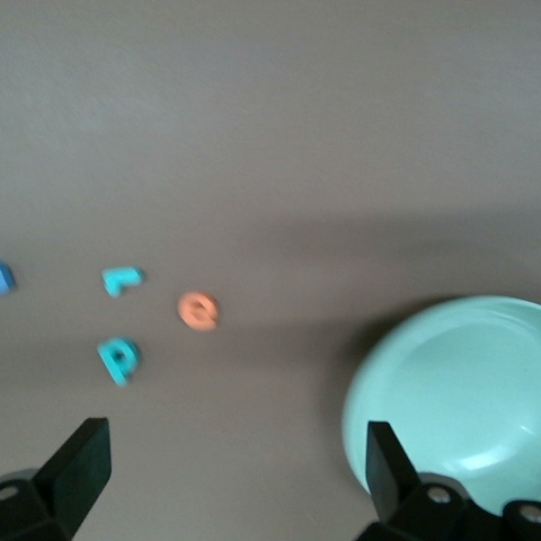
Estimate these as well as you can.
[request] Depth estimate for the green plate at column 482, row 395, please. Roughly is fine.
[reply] 34 centimetres
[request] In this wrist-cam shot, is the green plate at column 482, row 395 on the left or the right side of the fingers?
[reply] Right
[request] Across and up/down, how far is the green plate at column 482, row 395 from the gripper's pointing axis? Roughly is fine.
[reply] Right: 18 centimetres and down: 6 centimetres
